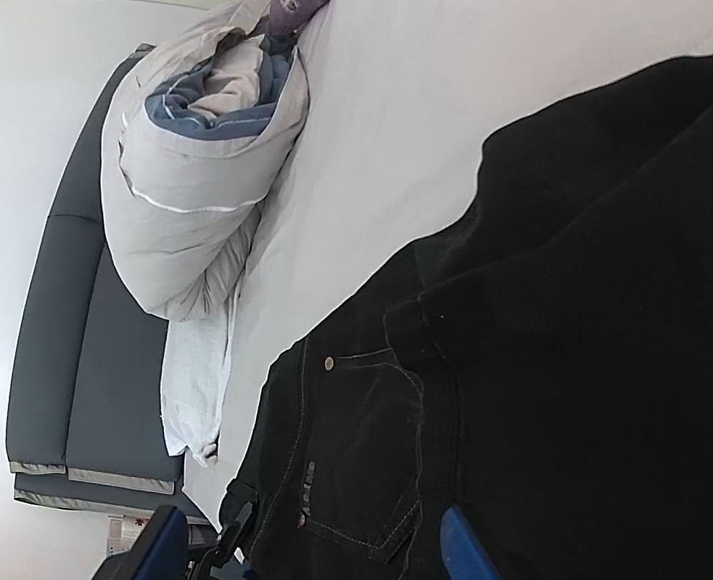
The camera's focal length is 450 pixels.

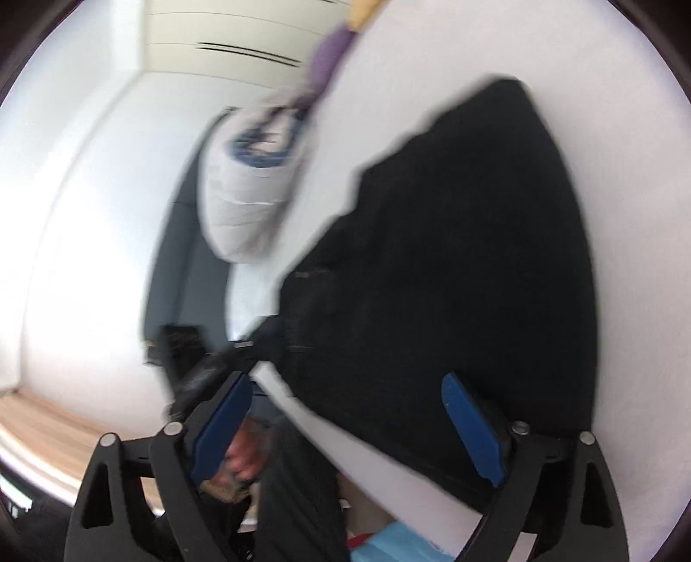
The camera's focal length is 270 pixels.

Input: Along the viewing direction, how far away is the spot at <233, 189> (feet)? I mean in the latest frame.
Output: 2.3 ft
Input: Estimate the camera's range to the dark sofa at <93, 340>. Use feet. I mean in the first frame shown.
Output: 4.3 ft
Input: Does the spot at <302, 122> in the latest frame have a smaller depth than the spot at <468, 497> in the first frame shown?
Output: no
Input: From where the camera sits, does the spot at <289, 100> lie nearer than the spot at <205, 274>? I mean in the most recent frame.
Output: yes
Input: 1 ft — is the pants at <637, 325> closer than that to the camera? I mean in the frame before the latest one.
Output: yes
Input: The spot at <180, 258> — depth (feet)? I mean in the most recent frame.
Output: 4.6 ft
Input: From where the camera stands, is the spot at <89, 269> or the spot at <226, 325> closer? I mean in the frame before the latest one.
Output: the spot at <226, 325>
